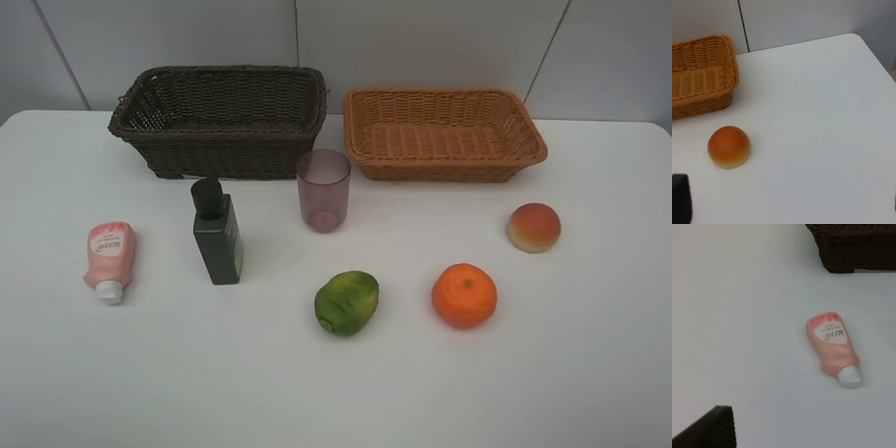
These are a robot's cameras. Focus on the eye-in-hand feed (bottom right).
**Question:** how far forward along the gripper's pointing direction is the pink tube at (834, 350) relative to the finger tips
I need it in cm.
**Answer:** 25.9

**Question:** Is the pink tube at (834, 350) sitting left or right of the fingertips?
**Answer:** right

